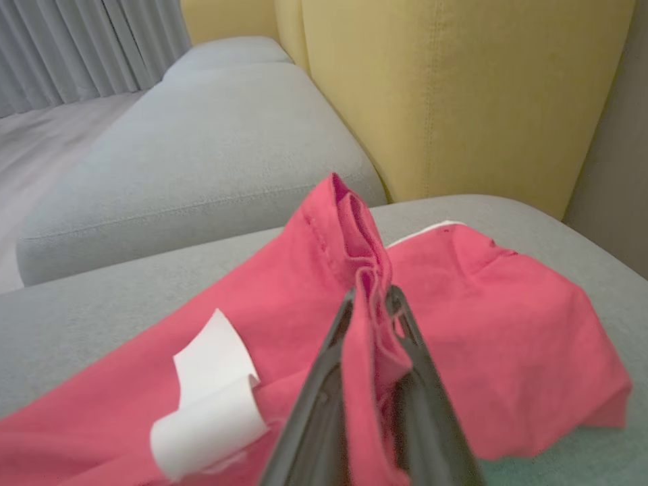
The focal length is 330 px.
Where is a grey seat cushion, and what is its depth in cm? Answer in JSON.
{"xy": [203, 167], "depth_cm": 50.3}
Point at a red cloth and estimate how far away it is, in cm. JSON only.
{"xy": [533, 375], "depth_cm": 15.0}
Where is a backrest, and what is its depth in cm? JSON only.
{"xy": [464, 83], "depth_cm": 39.7}
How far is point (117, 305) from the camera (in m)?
0.254
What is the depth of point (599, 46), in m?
0.405
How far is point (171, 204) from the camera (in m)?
0.463
